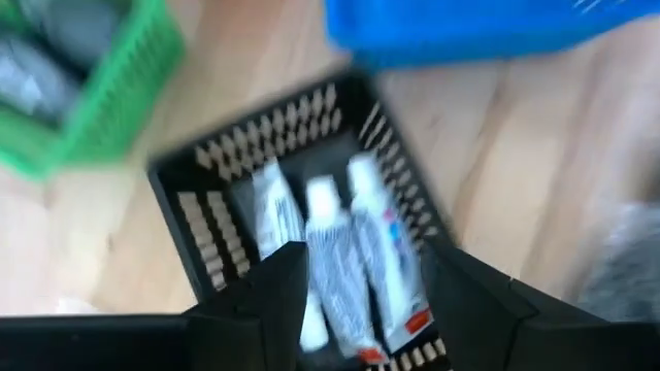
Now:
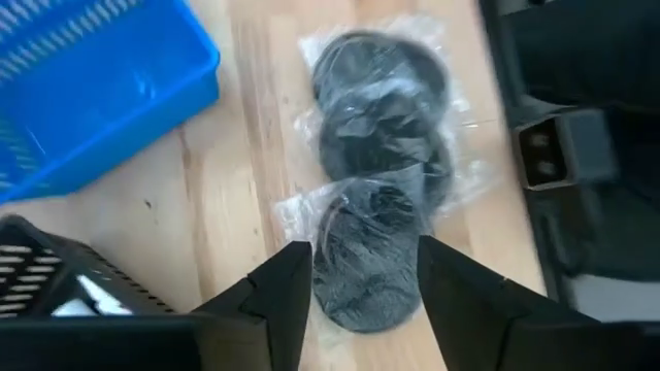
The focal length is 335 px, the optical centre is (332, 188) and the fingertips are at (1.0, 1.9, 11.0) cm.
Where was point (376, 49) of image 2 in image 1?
out of view
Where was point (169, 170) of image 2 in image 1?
[473, 100]
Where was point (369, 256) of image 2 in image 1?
out of view
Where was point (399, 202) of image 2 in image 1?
out of view
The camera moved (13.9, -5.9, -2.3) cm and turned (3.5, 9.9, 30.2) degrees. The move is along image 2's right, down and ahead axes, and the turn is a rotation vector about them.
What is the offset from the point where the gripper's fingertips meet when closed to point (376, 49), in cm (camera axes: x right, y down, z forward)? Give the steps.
In image 1: out of view, so can't triangulate
Depth ~ 26.1 cm
Right of the camera = (x - centre x) * depth / focal length = (376 - 332) * 26.1 / 335 = 3.4 cm
Down from the camera = (y - centre y) * depth / focal length = (49 - 188) * 26.1 / 335 = -10.8 cm
Offset = (right, down, depth) - fingertips = (3.4, -10.8, 26.1) - (1.0, 1.9, 11.0) = (2.4, -12.7, 15.1) cm
Is that point where the fingertips would close? no
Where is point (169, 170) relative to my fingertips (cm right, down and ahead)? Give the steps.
In image 1: (473, 100)
Lens distortion: small
With the camera's turn undone = (473, 100) rotated by (-3.5, -9.9, -30.2) degrees = (356, 83)
Shift in x = 356 - 169 = 187 px
Pixels from centre = 356 - 332 = 24 px
Depth = (focal length * move right - pixels from centre * move ahead) / shift = (335 * 13.9 - 24 * (-2.3)) / 187 = (4656.5 - (-55.2)) / 187 = 4711.7 / 187 = 25.2 cm
Right of the camera = (x - centre x) * depth / focal length = (169 - 332) * 25.2 / 335 = -12.3 cm
Down from the camera = (y - centre y) * depth / focal length = (170 - 188) * 25.2 / 335 = -1.4 cm
Offset = (right, down, depth) - fingertips = (-12.3, -1.4, 25.2) - (1.0, 1.9, 11.0) = (-13.3, -3.3, 14.2) cm
Is that point where the fingertips would close? no
